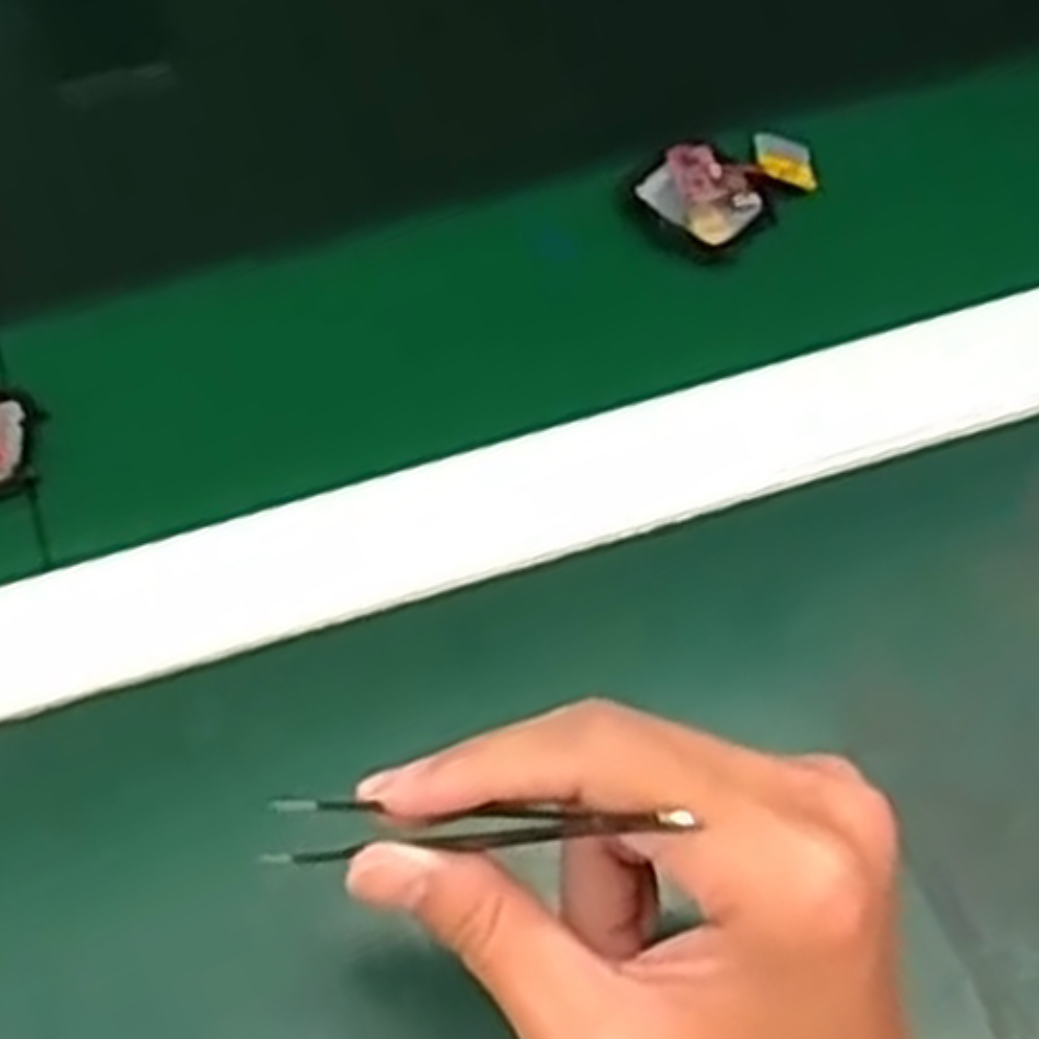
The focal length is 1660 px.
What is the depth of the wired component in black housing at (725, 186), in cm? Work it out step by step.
Opposite edges: (660, 224), (793, 139)
Actual span ≈ 5.3 cm
Span in pixels = sqrt((793 - 660)^2 + (224 - 139)^2) = 158 px
Depth = focal length * actual span / span in pixels = 1660 * 5.3 / 158 = 55.7 cm
